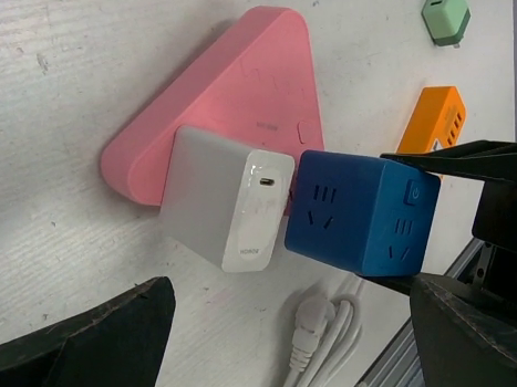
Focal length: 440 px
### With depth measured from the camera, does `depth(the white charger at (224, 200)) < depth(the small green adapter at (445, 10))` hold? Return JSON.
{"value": "yes"}

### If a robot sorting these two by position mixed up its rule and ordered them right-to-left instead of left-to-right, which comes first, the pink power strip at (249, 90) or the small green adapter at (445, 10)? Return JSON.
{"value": "the small green adapter"}

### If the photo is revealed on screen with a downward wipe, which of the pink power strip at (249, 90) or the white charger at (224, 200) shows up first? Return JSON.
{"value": "the pink power strip"}

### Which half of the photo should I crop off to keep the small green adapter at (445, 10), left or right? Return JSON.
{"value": "left"}

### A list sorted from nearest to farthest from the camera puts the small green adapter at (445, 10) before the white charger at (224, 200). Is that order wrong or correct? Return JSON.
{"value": "wrong"}

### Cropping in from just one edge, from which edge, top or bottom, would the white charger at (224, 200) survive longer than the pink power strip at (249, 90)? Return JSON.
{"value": "top"}

